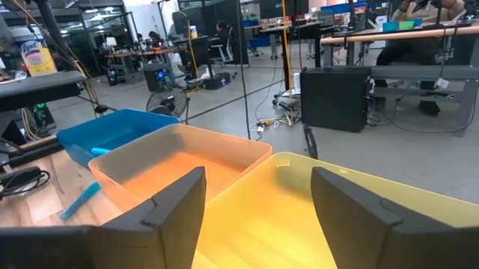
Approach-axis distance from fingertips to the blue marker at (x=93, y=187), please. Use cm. About 28.0 cm, forward only.
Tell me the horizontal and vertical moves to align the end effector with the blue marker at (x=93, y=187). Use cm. Adjust 27.1 cm left and 18.6 cm down.
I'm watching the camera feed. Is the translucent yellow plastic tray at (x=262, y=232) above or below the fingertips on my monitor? In the camera image, the translucent yellow plastic tray at (x=262, y=232) is below the fingertips.
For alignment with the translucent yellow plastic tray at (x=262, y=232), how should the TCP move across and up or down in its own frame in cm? Correction is 2.0 cm right and 16.0 cm down.
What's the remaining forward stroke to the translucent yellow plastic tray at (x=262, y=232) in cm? About 14.1 cm, forward only.
